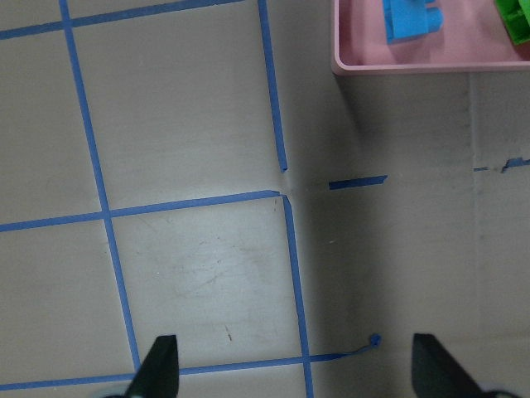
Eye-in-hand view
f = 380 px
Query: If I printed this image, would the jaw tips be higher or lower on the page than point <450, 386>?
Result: Higher.
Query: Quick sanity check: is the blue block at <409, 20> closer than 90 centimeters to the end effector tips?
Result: Yes.
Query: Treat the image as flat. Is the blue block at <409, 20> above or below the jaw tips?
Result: Above.
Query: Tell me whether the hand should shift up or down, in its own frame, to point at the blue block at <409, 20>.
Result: Up.
